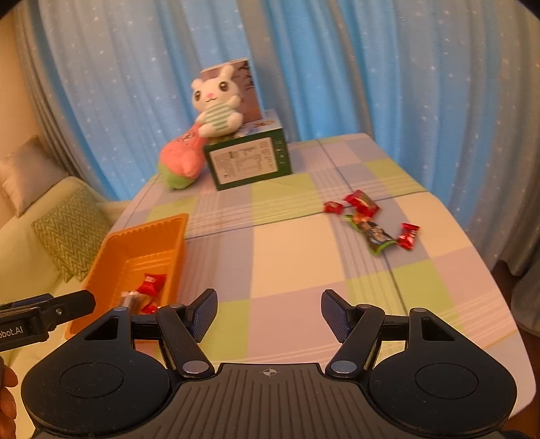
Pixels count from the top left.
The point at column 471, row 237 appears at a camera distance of 38.2 inches.
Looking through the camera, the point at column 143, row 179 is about 50.4 inches away.
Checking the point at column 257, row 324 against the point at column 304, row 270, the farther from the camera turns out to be the point at column 304, row 270.
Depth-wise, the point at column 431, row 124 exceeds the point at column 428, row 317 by 24.0 inches.
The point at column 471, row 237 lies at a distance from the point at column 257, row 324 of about 47.9 inches.
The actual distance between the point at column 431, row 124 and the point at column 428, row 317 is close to 35.2 inches.
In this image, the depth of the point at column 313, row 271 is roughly 15.5 inches.
